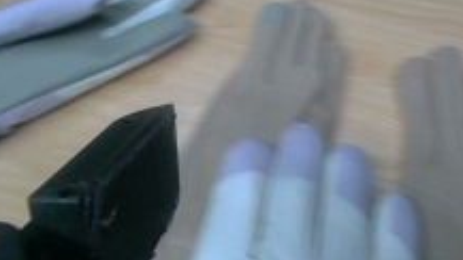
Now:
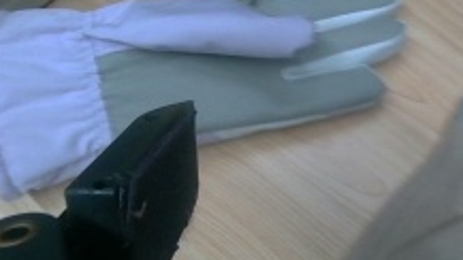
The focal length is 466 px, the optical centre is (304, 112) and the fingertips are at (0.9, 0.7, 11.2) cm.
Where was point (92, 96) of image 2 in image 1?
out of view
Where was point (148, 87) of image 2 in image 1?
out of view
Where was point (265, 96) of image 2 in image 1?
[90, 54]
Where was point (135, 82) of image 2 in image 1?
out of view
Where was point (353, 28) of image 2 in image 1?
out of view
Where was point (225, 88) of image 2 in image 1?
[55, 57]
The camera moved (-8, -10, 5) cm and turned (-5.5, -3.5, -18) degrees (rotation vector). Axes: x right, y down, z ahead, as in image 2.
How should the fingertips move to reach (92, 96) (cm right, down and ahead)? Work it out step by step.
Same point in image 1: out of view, so can't triangulate
Estimated depth ≈ 25.1 cm
Right of the camera = (x - centre x) * depth / focal length = (92 - 304) * 25.1 / 466 = -11.4 cm
Down from the camera = (y - centre y) * depth / focal length = (96 - 112) * 25.1 / 466 = -0.9 cm
Offset = (right, down, depth) - fingertips = (-11.4, -0.9, 25.1) - (0.9, 0.7, 11.2) = (-12.3, -1.6, 13.9) cm
Between the fingers? no
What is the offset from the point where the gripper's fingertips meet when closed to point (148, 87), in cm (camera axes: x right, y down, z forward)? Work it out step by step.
Same point in image 1: out of view, so can't triangulate
Estimated depth ≈ 25.8 cm
Right of the camera = (x - centre x) * depth / focal length = (148 - 304) * 25.8 / 466 = -8.6 cm
Down from the camera = (y - centre y) * depth / focal length = (87 - 112) * 25.8 / 466 = -1.4 cm
Offset = (right, down, depth) - fingertips = (-8.6, -1.4, 25.8) - (0.9, 0.7, 11.2) = (-9.5, -2.1, 14.6) cm
Between the fingers? no
